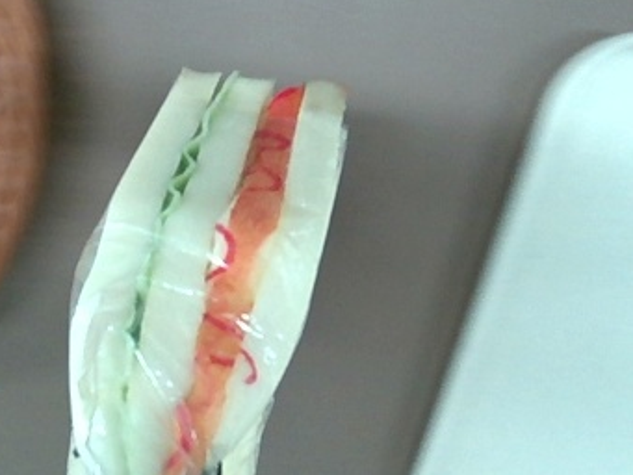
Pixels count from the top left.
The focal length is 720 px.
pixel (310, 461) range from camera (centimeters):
37.5
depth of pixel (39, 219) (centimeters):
32.7
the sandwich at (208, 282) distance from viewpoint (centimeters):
13.6
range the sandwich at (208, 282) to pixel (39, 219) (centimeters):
22.1
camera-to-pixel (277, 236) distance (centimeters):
14.3
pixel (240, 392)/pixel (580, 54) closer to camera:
pixel (240, 392)
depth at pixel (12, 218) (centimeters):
26.9
